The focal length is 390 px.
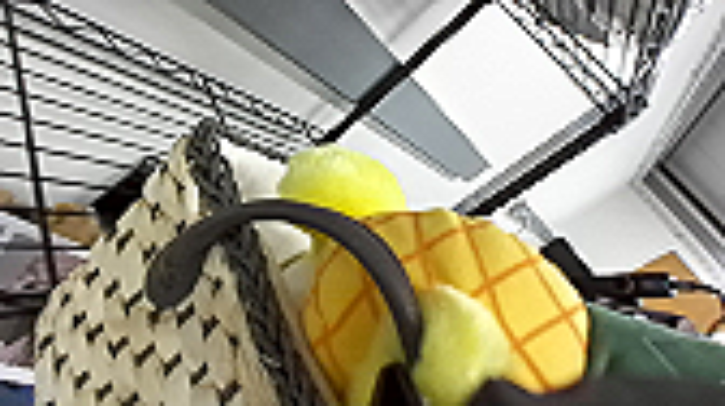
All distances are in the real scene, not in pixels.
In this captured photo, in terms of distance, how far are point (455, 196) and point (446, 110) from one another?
0.720m

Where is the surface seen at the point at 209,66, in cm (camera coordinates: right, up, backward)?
(-24.3, 24.1, -63.3)

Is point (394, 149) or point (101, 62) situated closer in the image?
point (101, 62)

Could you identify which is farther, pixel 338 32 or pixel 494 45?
pixel 494 45

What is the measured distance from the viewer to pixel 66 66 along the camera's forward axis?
496 mm

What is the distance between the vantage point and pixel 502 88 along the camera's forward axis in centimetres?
111.0

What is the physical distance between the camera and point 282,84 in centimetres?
75.2

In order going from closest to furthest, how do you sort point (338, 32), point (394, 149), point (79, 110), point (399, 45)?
point (79, 110) < point (338, 32) < point (399, 45) < point (394, 149)

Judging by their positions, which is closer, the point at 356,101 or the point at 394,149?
the point at 356,101

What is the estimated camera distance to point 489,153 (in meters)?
1.490

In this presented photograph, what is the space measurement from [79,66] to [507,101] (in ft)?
3.562

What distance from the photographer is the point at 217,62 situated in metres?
0.636

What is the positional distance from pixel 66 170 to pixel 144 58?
0.225 m

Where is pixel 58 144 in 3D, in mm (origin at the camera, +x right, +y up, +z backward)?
(-446, 103, -573)

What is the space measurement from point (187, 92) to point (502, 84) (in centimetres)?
84.0

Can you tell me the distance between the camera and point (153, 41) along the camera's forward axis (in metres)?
0.552

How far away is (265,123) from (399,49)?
32.0 centimetres

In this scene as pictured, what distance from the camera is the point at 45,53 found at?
488 mm

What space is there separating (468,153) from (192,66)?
3.012ft

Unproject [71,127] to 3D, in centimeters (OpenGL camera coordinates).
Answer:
(-41.8, 12.6, -56.1)

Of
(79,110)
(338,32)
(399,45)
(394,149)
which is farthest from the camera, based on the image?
(394,149)

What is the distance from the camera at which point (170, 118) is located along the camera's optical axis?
25.20 inches

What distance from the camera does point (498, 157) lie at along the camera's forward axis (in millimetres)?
1586
